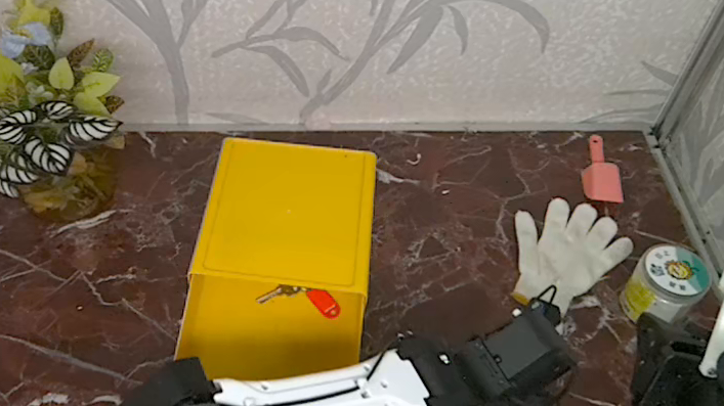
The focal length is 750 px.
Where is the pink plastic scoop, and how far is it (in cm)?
(603, 184), 113.2 cm
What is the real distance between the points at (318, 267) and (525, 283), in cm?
38.9
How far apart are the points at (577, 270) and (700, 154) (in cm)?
34.0
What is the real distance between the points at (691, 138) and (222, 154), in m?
0.796
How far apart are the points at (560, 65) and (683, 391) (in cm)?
72.4
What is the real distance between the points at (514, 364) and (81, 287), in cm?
62.4
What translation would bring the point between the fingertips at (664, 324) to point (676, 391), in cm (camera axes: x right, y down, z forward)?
-3.7, 3.5, -9.0
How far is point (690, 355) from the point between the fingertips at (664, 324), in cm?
10.6
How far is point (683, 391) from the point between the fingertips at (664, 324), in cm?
10.6
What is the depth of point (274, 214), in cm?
84.4
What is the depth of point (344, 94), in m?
1.227
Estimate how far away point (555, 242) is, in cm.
108.5
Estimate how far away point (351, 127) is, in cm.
124.2
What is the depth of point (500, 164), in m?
1.193
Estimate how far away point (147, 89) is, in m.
1.212
